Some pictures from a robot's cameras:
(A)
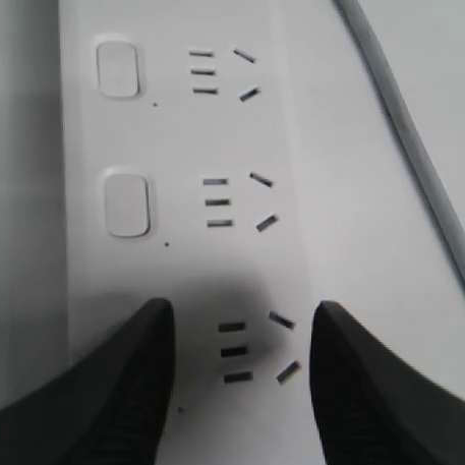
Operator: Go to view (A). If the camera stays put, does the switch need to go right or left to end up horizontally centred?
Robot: Right.
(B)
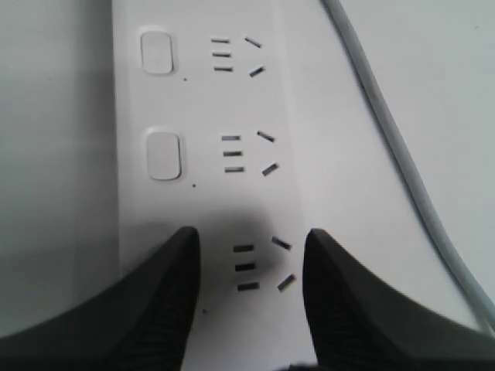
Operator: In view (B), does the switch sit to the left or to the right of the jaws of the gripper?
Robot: Left.
